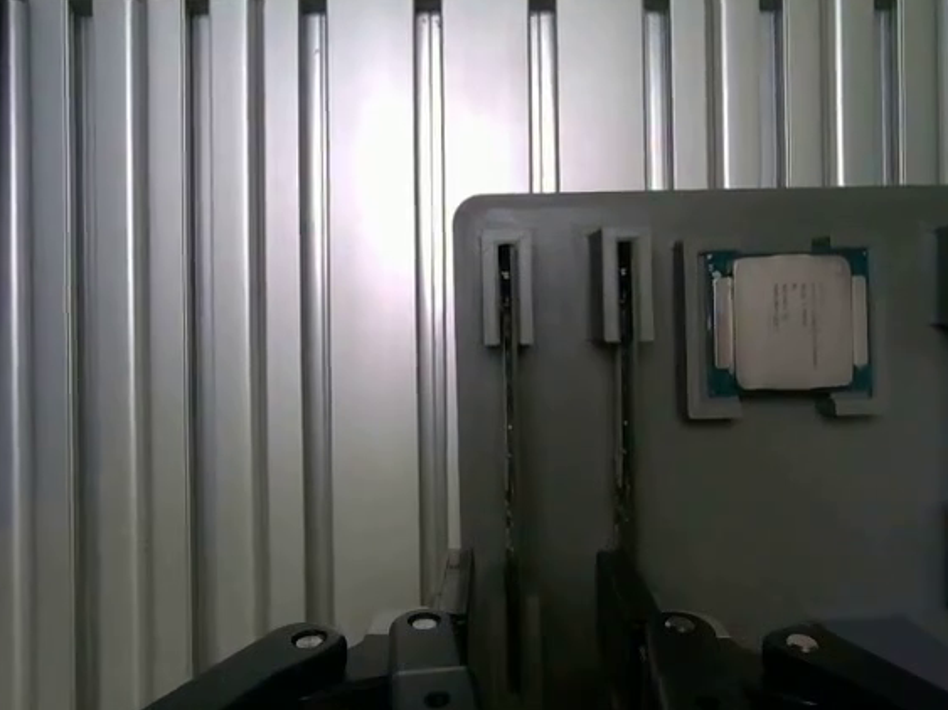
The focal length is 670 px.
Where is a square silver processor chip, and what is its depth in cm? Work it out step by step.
Pixel: (792, 303)
Edges: (798, 254), (798, 389)
Size in pixels = 389 - 254 = 135 px
Real size ≈ 4.2 cm
Depth = focal length × real size / size in pixels = 670 × 4.2 / 135 = 20.8 cm
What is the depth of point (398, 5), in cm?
22.7
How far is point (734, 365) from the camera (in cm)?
20.9
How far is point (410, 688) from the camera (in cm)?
8.8
